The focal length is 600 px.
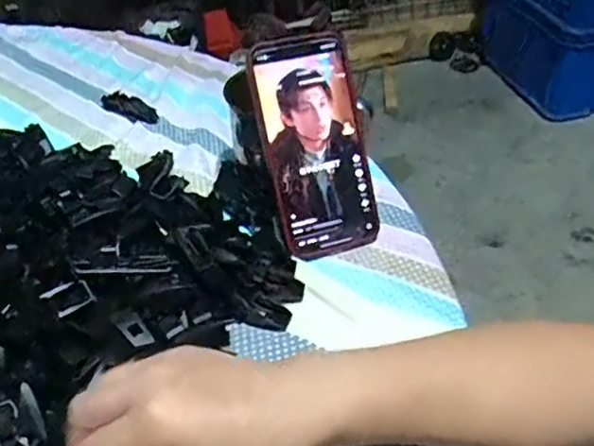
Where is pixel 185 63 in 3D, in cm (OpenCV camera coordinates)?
(-13.5, -19.4, 73.2)

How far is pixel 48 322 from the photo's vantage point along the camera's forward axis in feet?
1.254

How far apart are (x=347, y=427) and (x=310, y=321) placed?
0.123m

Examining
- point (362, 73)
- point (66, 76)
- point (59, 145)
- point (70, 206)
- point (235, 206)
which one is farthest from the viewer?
point (362, 73)

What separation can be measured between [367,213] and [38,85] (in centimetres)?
45.9

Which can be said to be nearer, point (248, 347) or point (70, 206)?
point (248, 347)

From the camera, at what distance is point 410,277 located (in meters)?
0.441

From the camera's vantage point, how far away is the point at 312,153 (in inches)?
17.87

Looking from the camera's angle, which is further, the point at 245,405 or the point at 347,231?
the point at 347,231

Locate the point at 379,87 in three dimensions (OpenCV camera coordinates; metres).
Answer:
(0.338, -0.555, 2.459)

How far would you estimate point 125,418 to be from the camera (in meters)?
0.271

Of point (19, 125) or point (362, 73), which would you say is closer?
point (19, 125)

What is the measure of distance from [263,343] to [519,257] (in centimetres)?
138.5

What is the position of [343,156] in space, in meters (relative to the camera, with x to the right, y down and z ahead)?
(0.036, -0.051, 0.460)

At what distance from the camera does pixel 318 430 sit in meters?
0.291

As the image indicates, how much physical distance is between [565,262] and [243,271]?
1470 mm

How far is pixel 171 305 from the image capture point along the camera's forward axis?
0.408 metres

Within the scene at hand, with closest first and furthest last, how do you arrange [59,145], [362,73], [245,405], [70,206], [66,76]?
[245,405]
[70,206]
[59,145]
[66,76]
[362,73]

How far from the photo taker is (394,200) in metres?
0.512

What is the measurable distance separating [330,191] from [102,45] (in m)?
0.469

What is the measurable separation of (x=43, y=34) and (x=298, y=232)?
55.5cm

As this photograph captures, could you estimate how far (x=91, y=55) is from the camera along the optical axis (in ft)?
2.502

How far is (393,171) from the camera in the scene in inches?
91.43
